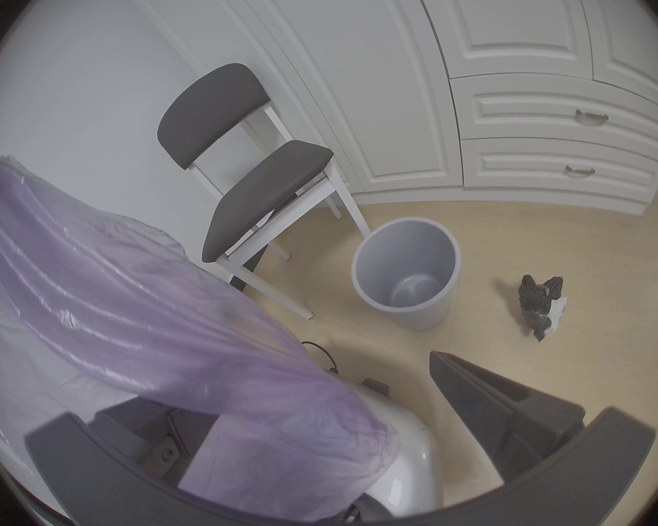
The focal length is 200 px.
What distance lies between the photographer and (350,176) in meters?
0.778

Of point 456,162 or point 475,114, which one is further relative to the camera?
point 456,162

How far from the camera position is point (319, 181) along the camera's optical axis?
0.431 metres

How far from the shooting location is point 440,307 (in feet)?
1.181

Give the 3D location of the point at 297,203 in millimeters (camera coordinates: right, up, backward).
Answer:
(-71, 135, -436)

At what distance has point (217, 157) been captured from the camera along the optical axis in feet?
2.779

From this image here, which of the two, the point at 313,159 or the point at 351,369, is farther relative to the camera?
the point at 351,369

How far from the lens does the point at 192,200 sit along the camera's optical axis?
2.609 ft

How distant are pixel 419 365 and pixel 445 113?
687 mm

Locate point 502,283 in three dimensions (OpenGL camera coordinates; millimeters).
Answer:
(489, -59, -440)

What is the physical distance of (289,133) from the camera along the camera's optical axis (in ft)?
2.046

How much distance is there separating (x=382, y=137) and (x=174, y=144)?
2.283 ft

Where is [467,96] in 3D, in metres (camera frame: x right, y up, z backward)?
(0.348, 0.423, -0.335)

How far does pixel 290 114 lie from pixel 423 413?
3.299 ft

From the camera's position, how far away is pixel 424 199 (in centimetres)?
72.8

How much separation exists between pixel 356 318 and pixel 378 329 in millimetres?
86

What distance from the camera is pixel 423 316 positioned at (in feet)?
1.193

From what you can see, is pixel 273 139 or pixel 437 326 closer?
pixel 437 326

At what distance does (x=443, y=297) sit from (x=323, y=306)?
0.476 meters

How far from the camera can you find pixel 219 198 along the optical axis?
0.672 metres

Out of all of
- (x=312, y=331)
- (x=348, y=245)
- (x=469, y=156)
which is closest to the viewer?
(x=469, y=156)

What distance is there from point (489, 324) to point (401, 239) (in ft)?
1.085

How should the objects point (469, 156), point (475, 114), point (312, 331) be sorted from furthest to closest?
point (312, 331) > point (469, 156) > point (475, 114)
